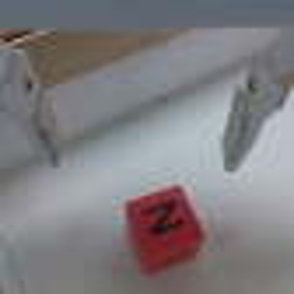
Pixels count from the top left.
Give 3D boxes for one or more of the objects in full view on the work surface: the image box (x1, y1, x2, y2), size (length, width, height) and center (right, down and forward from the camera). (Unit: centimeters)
- red letter cube: [126, 186, 203, 273]; [3.7, 3.5, 3.5]; [0.9, 5.2, 22.1] cm

